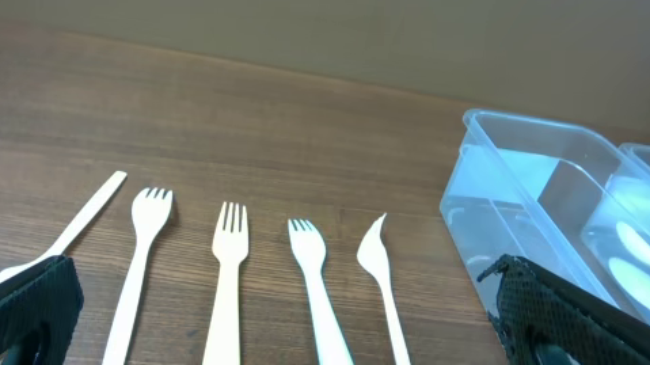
**From the tips of the fingers, how far forward along the approach axis is the narrow handle near [223, 342]? (Unit: centimeters) No need to be exact.**
10

**From what the wrist cam shows, up or down to be dead-on the narrow handle near [223, 342]?**
down

**sideways move needed to align with the narrow handle near [223, 342]? (Unit: centimeters) No need to be exact.**
4 left

